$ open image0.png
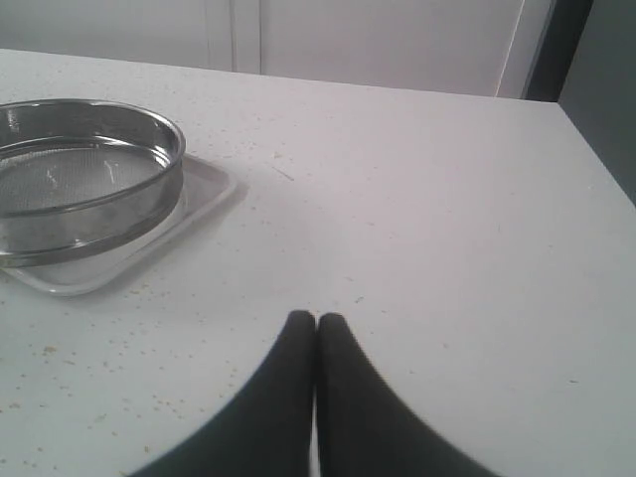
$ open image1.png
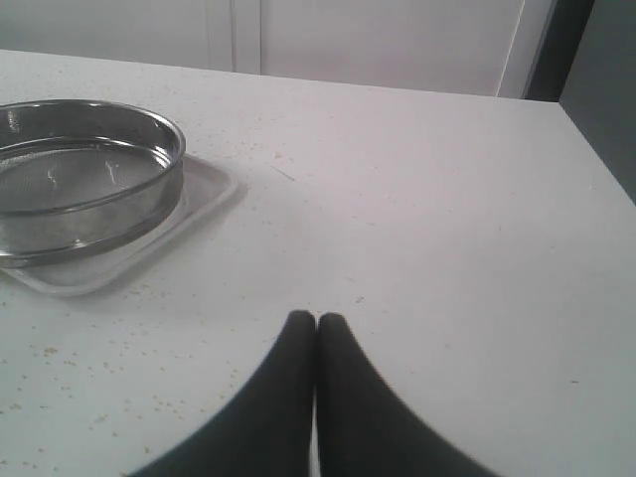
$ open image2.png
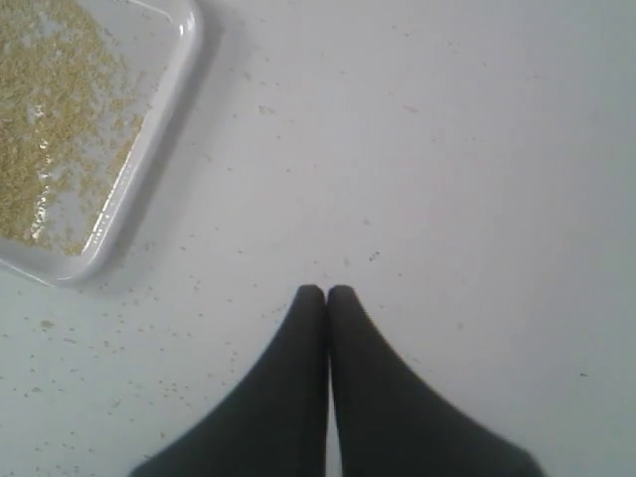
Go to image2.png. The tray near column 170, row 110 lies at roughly 30.5 centimetres from the camera.
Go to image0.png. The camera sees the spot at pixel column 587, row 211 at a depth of 46.6 centimetres.
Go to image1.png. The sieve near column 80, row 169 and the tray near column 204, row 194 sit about 11.9 centimetres from each other.
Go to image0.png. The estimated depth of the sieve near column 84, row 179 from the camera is 45.5 centimetres.
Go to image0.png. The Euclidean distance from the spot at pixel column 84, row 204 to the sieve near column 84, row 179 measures 12.9 centimetres.
